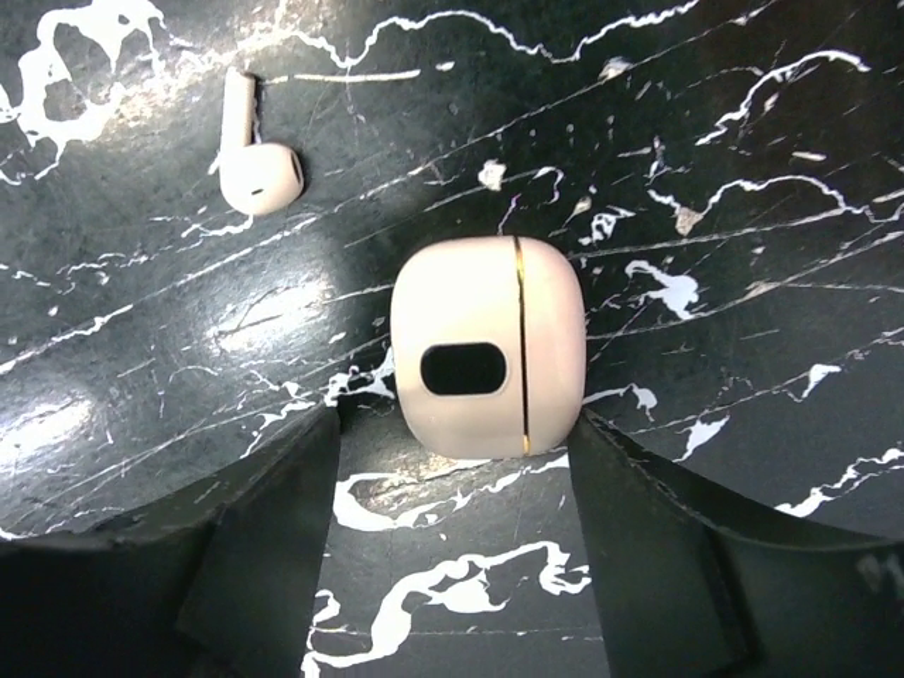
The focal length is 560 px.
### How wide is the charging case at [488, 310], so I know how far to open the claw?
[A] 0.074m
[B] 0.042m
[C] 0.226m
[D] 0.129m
B

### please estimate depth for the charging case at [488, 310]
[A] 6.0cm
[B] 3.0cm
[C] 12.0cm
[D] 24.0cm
C

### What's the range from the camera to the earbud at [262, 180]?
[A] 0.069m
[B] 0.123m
B

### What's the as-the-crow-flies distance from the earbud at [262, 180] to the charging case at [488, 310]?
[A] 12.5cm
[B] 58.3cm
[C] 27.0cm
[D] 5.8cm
D

